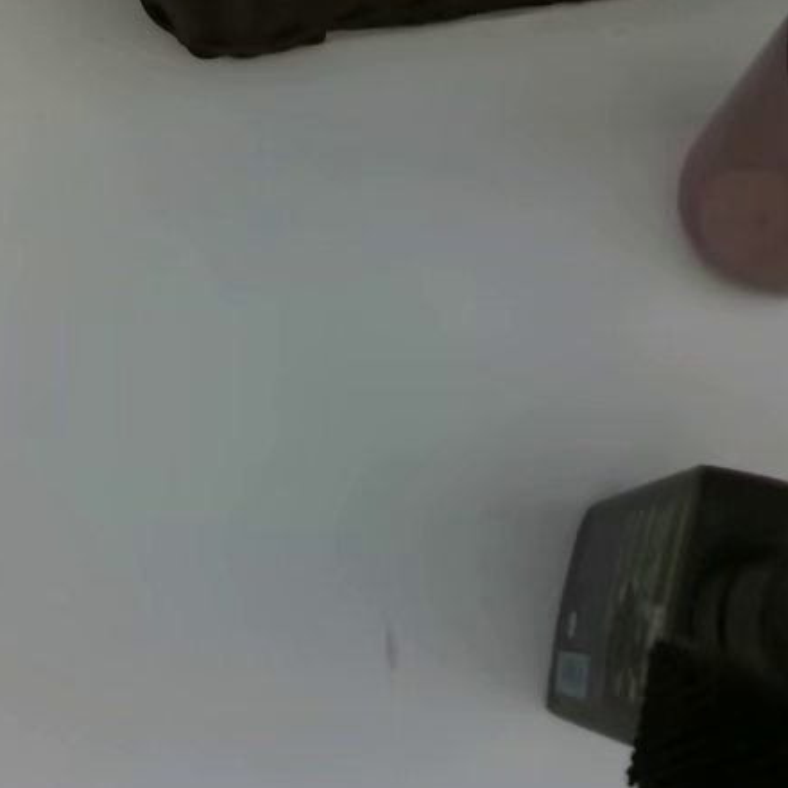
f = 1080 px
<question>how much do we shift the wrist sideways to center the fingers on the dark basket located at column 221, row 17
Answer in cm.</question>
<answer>Close to 1.3cm to the left.</answer>
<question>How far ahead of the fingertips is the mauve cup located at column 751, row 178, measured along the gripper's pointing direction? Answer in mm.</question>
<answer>The mauve cup located at column 751, row 178: 182mm.</answer>
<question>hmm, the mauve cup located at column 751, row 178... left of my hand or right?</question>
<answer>From what I can see, right.</answer>
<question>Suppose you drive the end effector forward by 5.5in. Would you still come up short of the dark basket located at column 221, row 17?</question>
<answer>yes</answer>
